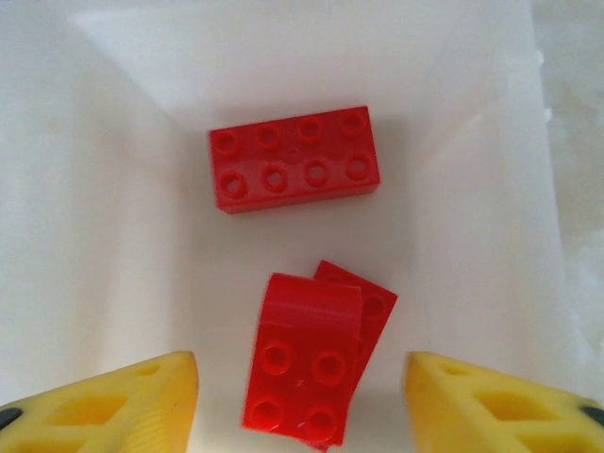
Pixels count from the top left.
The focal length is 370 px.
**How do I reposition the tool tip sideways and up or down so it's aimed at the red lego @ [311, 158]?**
right by 0.3 centimetres, up by 3.6 centimetres

